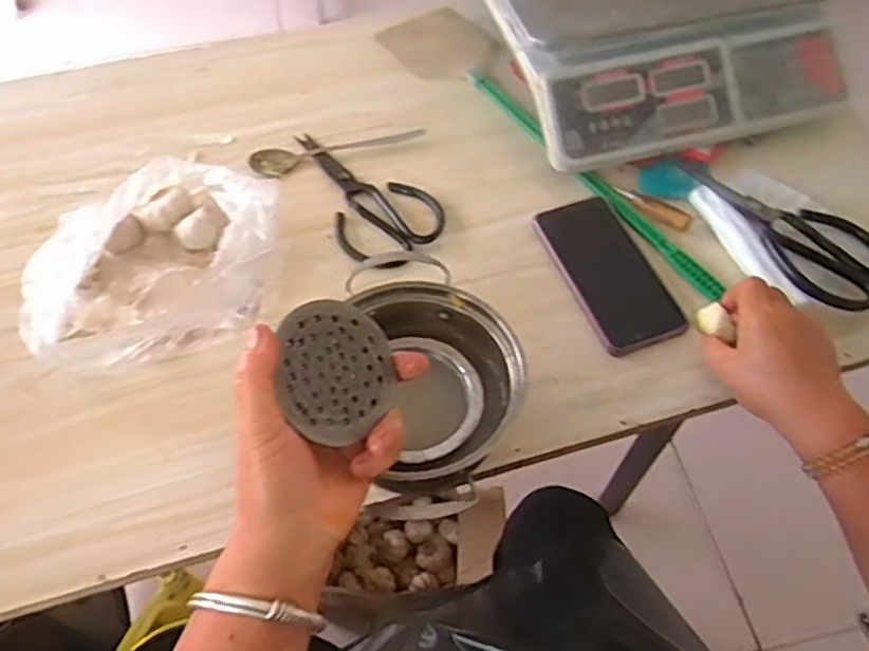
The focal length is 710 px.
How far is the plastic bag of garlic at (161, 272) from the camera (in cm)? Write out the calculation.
Edge pixels: (21, 275), (273, 274)
Physical size parallel to the image plane ≈ 21.4 cm
Size in pixels = √((273 - 21)² + (275 - 274)²) = 252 px
Distance from the camera = focal length × physical size / size in pixels = 710 × 21.4 / 252 = 60.3 cm
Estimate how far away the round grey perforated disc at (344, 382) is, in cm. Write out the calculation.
Edge pixels: (336, 299), (336, 448)
Physical size parallel to the image plane ≈ 8.4 cm
Size in pixels = 448 - 299 = 149 px
Distance from the camera = focal length × physical size / size in pixels = 710 × 8.4 / 149 = 40.0 cm
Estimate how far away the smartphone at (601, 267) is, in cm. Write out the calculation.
Edge pixels: (569, 203), (652, 344)
Physical size parallel to the image plane ≈ 14.8 cm
Size in pixels = √((652 - 569)² + (344 - 203)²) = 164 px
Distance from the camera = focal length × physical size / size in pixels = 710 × 14.8 / 164 = 64.1 cm
